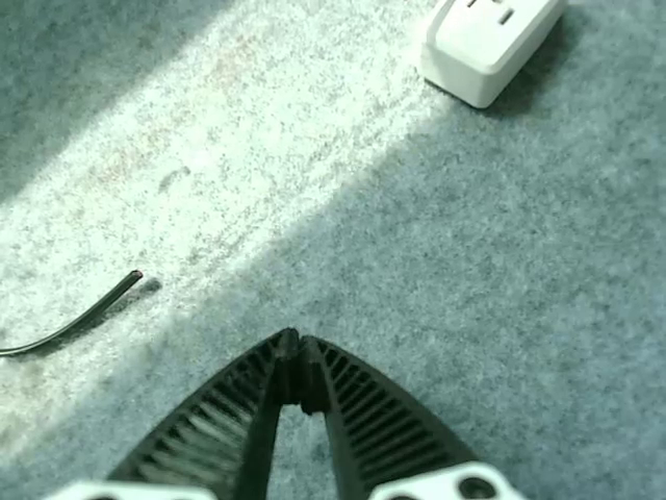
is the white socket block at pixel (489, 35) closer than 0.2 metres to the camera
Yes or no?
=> Yes
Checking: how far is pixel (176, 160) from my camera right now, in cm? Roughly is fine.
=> 18 centimetres
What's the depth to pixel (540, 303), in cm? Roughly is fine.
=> 14 centimetres
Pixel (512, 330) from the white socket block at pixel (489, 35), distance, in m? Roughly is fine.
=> 0.09 metres
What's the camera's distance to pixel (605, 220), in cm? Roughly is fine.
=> 14 centimetres
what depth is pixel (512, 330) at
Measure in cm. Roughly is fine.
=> 14 centimetres
